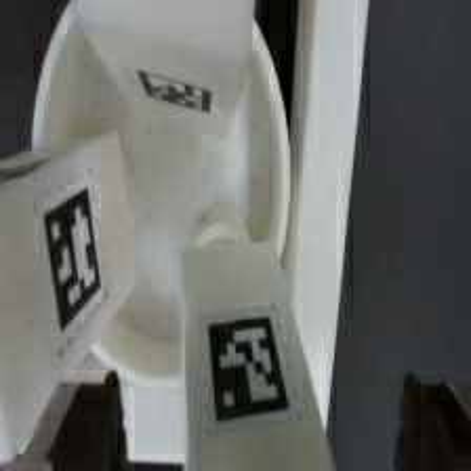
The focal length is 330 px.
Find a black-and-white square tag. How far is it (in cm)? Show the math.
Location: (249, 383)
Edge pixels: (206, 376), (287, 362)
Apparent size = sqrt((287 - 206)^2 + (376 - 362)^2) = 82 px
True size: about 2.4 cm
Depth = focal length * true size / apparent size = 330 * 2.4 / 82 = 9.7 cm
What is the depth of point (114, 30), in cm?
6.9
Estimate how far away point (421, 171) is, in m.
0.172
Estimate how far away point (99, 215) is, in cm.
11.5
